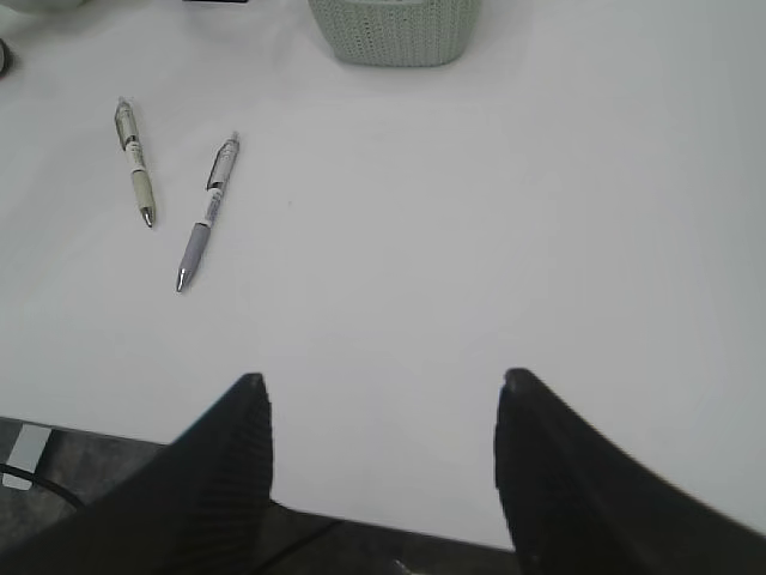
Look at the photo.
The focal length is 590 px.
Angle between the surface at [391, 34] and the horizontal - 82°
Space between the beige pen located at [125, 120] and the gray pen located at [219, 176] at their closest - 3.8 cm
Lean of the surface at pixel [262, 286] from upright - 90°
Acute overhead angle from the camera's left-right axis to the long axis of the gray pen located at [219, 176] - 81°
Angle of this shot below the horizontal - 63°
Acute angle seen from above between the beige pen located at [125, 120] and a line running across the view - 67°
